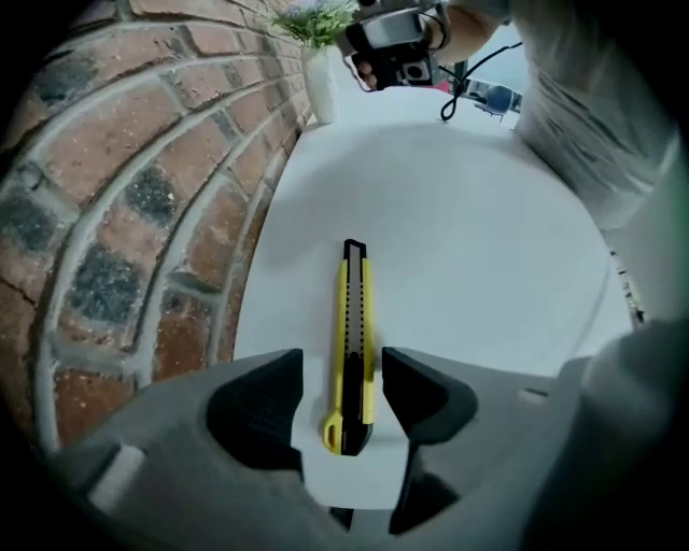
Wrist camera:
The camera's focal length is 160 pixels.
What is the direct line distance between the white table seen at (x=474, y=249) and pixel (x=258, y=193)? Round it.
28 cm

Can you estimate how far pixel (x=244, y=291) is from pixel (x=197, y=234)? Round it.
My estimate is 8 cm.

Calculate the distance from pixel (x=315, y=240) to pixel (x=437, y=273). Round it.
Straight line: 13 cm.

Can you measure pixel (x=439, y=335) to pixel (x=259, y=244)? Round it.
21 cm or so.

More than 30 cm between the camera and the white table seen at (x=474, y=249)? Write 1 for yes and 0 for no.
0

